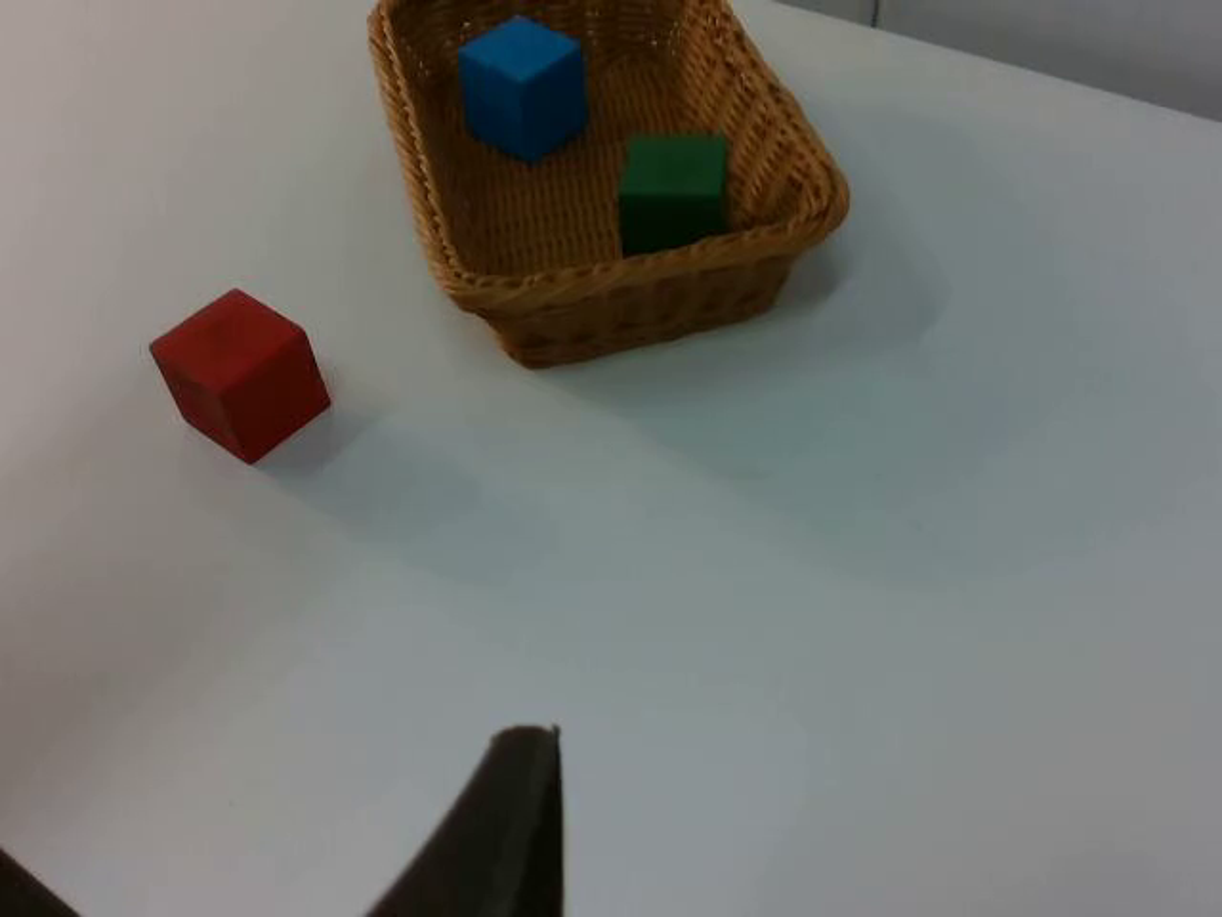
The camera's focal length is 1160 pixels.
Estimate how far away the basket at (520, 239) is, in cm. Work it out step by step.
Real size ≈ 19.6 cm
Edge pixels: (410, 197), (796, 105)
Apparent size = sqrt((796 - 410)^2 + (197 - 105)^2) = 397 px
Depth = focal length * real size / apparent size = 1160 * 19.6 / 397 = 57.3 cm
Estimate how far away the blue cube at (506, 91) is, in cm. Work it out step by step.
Real size ≈ 6.7 cm
Edge pixels: (462, 96), (582, 83)
Apparent size = sqrt((582 - 462)^2 + (96 - 83)^2) = 121 px
Depth = focal length * real size / apparent size = 1160 * 6.7 / 121 = 64.2 cm
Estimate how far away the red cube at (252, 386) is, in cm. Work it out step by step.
Real size ≈ 6.6 cm
Edge pixels: (201, 311), (286, 436)
Apparent size = sqrt((286 - 201)^2 + (436 - 311)^2) = 151 px
Depth = focal length * real size / apparent size = 1160 * 6.6 / 151 = 50.7 cm
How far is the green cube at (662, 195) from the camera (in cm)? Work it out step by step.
Real size ≈ 4.9 cm
Edge pixels: (619, 195), (724, 195)
Apparent size = 724 - 619 = 105 px
Depth = focal length * real size / apparent size = 1160 * 4.9 / 105 = 54.1 cm
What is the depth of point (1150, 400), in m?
0.530
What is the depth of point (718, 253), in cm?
50.7
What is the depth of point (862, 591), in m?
0.470
